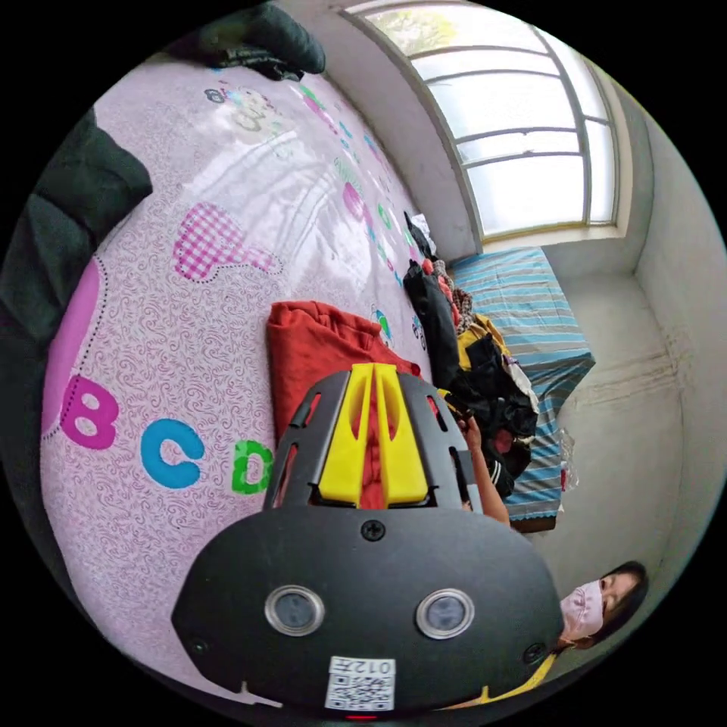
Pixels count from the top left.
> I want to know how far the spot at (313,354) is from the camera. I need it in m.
0.268 m
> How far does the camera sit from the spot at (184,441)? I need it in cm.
12.9 cm
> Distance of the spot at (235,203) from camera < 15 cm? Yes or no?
no
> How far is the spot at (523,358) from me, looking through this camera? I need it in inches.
59.7 in
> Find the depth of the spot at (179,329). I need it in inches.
5.7 in
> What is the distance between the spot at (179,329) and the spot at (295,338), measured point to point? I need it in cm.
12.0 cm
